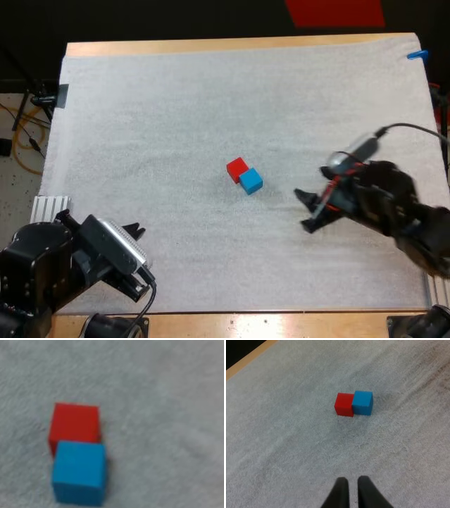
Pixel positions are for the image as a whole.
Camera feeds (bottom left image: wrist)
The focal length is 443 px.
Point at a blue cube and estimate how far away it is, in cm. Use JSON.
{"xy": [79, 472], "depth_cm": 33.7}
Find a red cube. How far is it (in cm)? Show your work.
Pixel: (74, 423)
Edge pixels: (49, 430), (100, 425)
Size in pixels = sqrt((100 - 49)**2 + (430 - 425)**2) = 51 px
True size ~ 4.1 cm
Distance from the camera = focal length * true size / size in pixels = 443 * 4.1 / 51 = 35.6 cm
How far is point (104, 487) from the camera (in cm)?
36.7
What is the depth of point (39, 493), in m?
0.381
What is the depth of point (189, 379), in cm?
43.3
